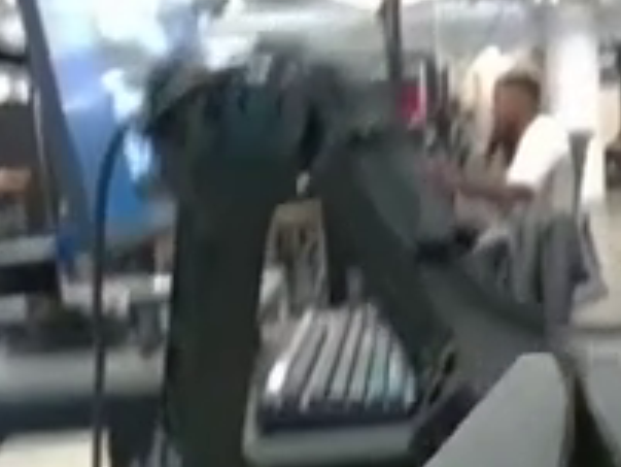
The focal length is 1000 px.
Input: How far into the scene is the point at (378, 369), counting from the camera (cm)? Round it. Format: JSON
Output: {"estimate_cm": 108}
Input: How far into the scene is the point at (122, 233), counting from the camera (cm)? Round it. Format: JSON
Output: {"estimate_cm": 100}
Input: How far into the scene is the point at (397, 363), counting from the camera (cm)? Round it. Format: JSON
Output: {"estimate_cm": 109}
Input: How far into the scene is the point at (20, 196), counting from the camera (cm)? Round it. Format: JSON
Output: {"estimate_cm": 573}
Input: How far into the scene is the point at (307, 162), counting from the camera (cm)? Round it. Format: JSON
Output: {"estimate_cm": 50}
